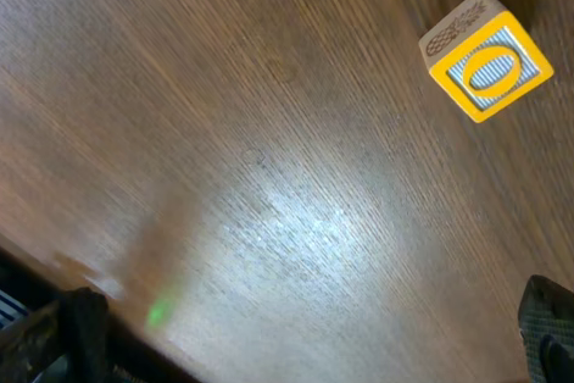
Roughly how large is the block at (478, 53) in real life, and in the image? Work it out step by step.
Actual size ~ 3.9 cm
Endpoints: (448, 15), (515, 99)
Size in the image = sqrt((515 - 448)**2 + (99 - 15)**2) = 107 px
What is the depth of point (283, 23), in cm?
16.3
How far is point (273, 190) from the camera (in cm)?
21.9
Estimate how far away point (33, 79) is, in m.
0.20
